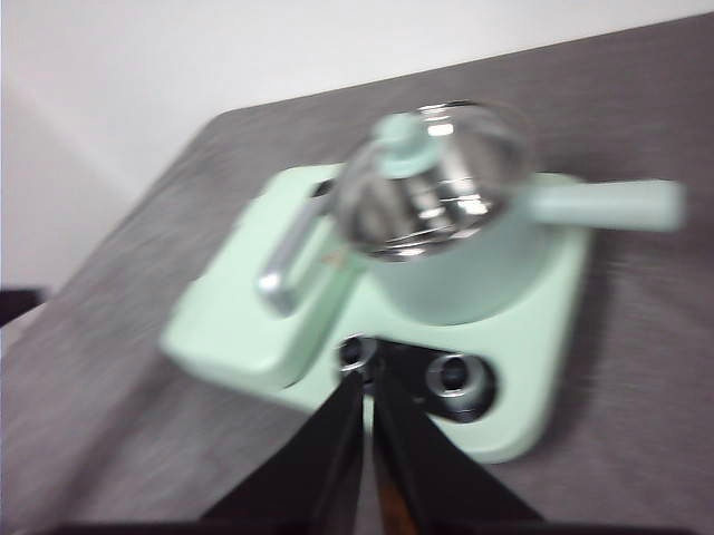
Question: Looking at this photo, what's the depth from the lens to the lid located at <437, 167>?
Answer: 35.3 centimeters

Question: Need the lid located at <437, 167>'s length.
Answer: 14.6 centimeters

